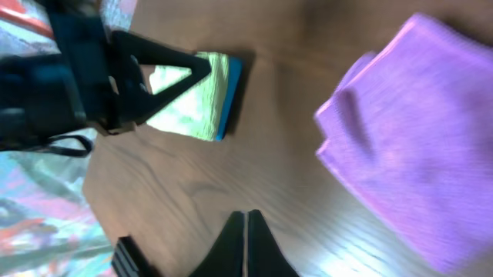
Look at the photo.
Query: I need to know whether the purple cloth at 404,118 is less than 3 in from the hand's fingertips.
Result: No.
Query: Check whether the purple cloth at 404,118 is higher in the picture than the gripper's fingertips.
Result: Yes.
